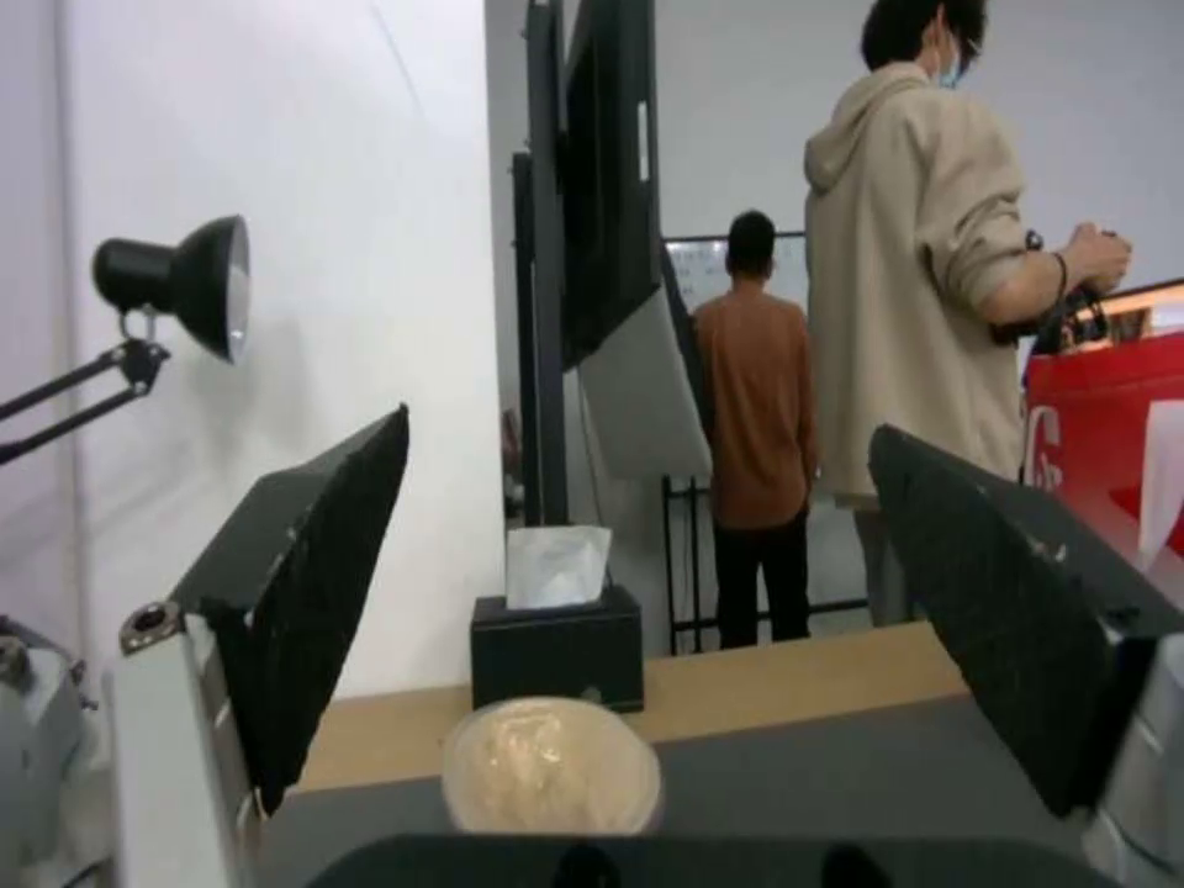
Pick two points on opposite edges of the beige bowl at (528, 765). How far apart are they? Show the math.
Physical size ≈ 16.0 cm
Edge pixels: (445, 764), (659, 769)
Size in pixels = √((659 − 445)² + (769 − 764)²) = 214 px
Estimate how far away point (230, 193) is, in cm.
79.1
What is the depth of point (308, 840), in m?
0.502
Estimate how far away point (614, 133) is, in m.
0.892
